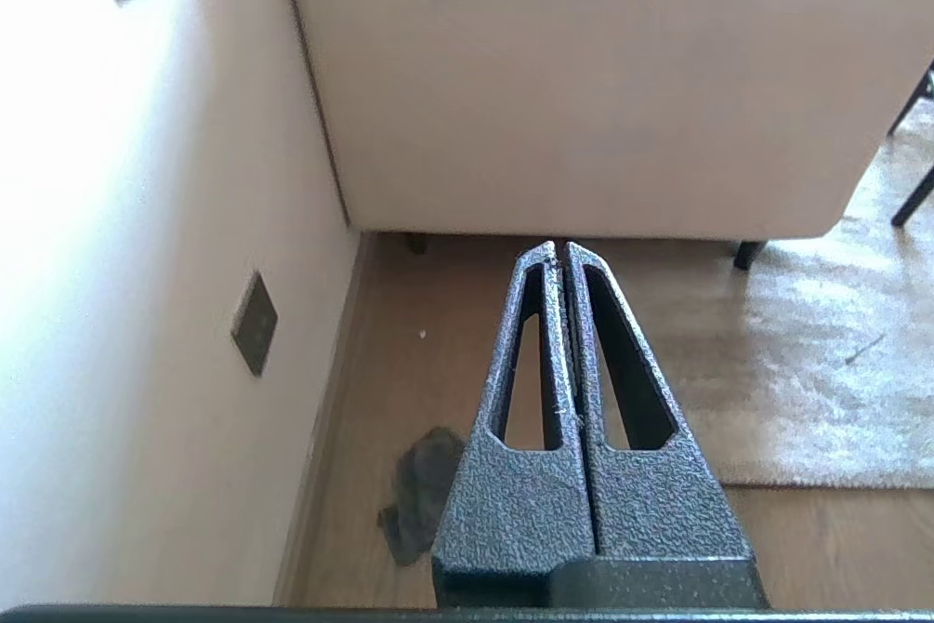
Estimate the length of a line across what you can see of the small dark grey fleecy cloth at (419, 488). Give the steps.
True size ≈ 20.5 cm
Edge pixels: (394, 559), (441, 427)
Apparent size = √((441 − 394)² + (559 − 427)²) = 140 px
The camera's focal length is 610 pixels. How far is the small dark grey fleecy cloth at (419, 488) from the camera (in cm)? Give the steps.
Depth = focal length × true size ÷ apparent size = 610 × 20.5 ÷ 140 = 89.3 cm
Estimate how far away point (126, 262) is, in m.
0.42
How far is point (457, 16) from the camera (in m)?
0.75
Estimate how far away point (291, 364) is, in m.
0.77
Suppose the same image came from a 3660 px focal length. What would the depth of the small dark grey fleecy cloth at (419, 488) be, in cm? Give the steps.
Depth = focal length × true size ÷ apparent size = 3660 × 20.5 ÷ 140 = 535.9 cm
